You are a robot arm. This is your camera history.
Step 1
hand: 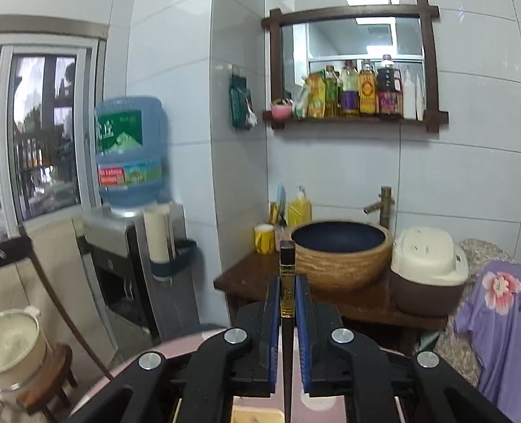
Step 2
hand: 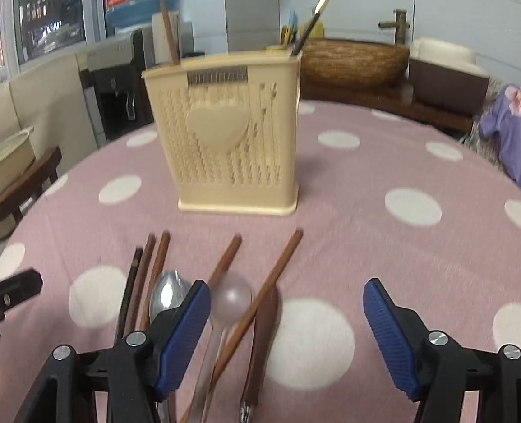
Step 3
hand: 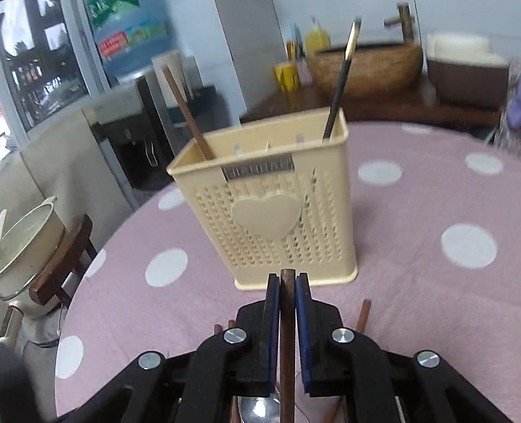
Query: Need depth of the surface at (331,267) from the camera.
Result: 256 mm
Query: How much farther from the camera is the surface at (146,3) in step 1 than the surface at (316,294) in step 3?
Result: 650 mm
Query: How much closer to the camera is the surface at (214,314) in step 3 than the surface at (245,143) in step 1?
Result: 817 mm
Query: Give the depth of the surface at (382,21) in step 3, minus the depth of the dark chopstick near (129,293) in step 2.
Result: 604 mm
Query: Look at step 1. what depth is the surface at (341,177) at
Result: 1129 mm
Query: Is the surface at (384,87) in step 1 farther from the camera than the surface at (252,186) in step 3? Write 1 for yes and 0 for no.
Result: 1
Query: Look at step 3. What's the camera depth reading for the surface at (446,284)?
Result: 217 mm
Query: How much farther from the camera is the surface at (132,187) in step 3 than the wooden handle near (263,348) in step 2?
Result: 898 mm
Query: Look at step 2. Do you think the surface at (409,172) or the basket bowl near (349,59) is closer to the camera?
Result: The surface at (409,172)
